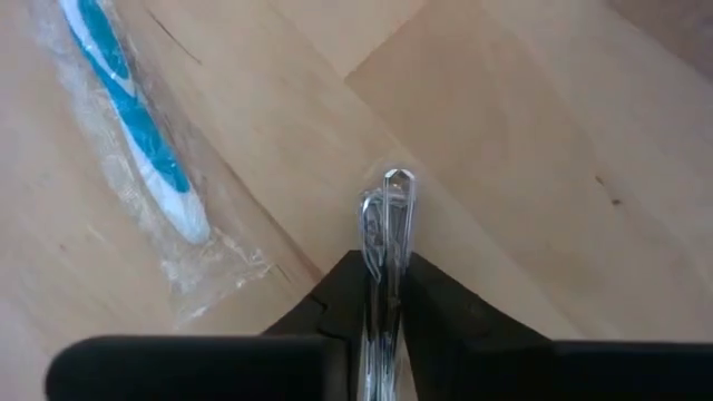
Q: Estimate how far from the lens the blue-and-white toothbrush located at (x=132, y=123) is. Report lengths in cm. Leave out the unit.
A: 12
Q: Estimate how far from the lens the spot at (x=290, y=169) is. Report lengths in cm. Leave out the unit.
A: 12
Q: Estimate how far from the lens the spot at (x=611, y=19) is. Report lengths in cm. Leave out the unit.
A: 11
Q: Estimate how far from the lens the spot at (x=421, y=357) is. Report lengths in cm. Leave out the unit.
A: 8
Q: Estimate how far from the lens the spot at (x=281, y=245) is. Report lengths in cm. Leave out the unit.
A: 12
